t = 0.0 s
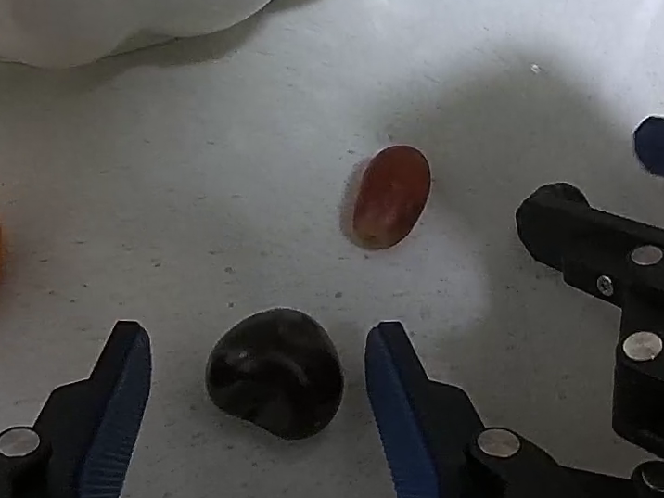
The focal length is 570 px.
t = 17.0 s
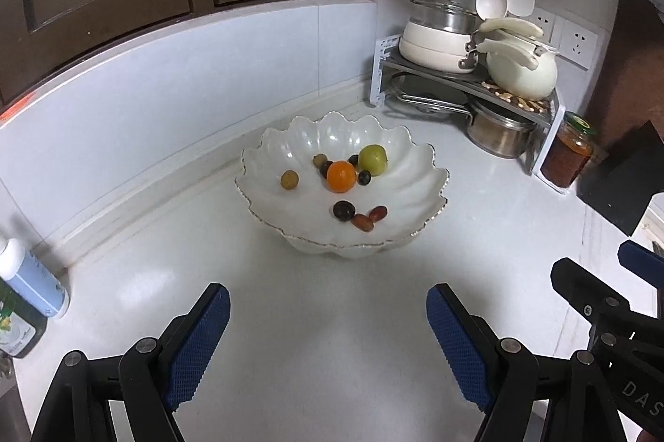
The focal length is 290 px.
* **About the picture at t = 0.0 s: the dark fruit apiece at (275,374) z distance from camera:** 11.0 cm
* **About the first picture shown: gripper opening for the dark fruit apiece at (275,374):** 2.9 cm
